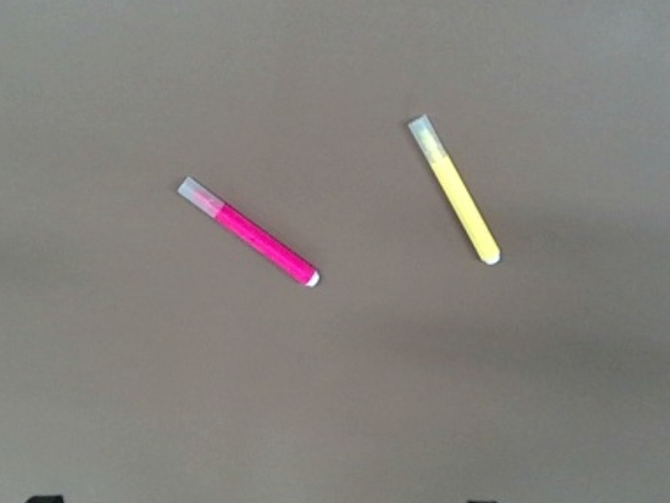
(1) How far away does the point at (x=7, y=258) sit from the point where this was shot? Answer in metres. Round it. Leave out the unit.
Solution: 0.55
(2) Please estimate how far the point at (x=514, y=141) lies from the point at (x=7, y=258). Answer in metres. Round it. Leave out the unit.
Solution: 0.42
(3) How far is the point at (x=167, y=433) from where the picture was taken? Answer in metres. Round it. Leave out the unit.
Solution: 0.61
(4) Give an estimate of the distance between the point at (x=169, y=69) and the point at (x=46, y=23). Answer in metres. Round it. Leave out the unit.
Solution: 0.09
